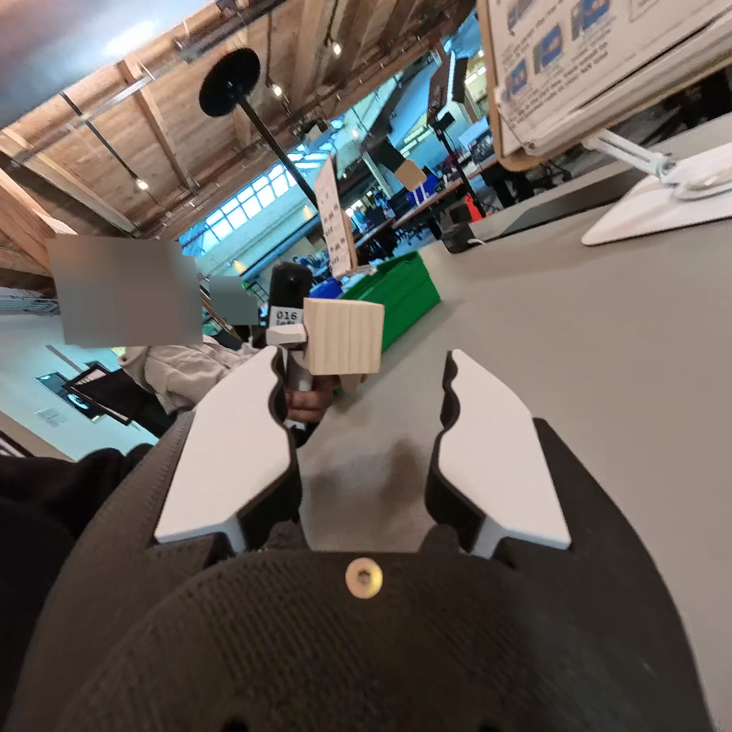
Kindly provide the distance between pixel <140, 87> and pixel <610, 208>. Measure in cm.
399.6
The cube at <344, 336> is less than 16cm from camera, true?
No.
How far into the scene is the white stand at <673, 206>, counting from the camera in cm?
32.7
Measure the cube at <344, 336> to the white stand at <673, 206>, straight line. Measure in cm.
39.0
Which one is closer to the lens, pixel <155, 431> or pixel <346, 404>, in this image?
pixel <346, 404>
hey which is further back, pixel <140, 87> or pixel <649, 376>
pixel <140, 87>
Which is nearer to us in this shot, pixel <610, 208> or pixel <507, 354>?
pixel <507, 354>
